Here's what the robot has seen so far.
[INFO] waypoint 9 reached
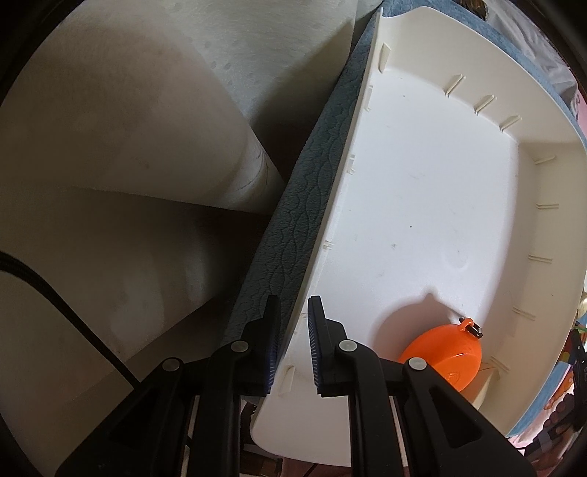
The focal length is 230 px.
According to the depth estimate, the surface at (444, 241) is 6.2 in from the camera.
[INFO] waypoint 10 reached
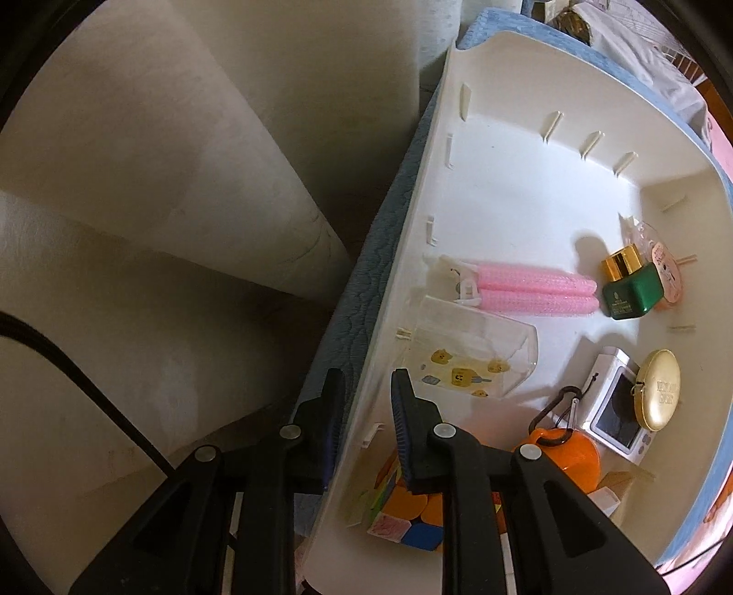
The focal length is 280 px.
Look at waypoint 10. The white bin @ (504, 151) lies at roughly 7.5 in from the camera.
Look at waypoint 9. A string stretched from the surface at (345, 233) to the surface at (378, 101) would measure 4.9 in.
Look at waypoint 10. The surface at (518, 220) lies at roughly 7.3 in from the camera.
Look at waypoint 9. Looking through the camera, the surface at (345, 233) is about 6.1 in away.
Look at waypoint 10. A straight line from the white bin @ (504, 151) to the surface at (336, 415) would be 9.1 in long.
